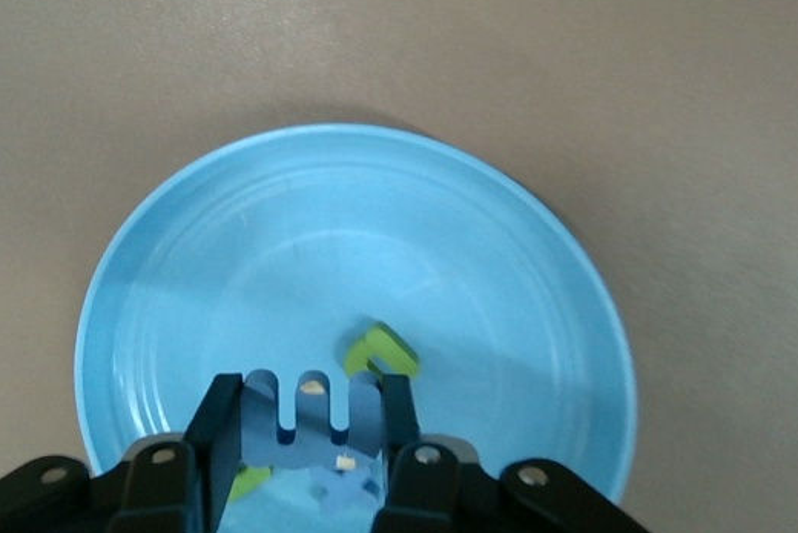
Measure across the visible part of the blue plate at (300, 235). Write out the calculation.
Physical span ≈ 18.3 cm
Edges: (90, 290), (617, 318)
Span in pixels = sqrt((617 - 90)^2 + (318 - 290)^2) = 528 px
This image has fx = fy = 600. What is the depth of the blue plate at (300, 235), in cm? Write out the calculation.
Depth = focal length * physical span / span in pixels = 600 * 18.3 / 528 = 20.8 cm
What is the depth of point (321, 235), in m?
0.223
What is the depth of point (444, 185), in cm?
20.4
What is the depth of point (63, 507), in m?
0.103
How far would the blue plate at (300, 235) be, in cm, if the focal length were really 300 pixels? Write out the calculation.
Depth = focal length * physical span / span in pixels = 300 * 18.3 / 528 = 10.4 cm
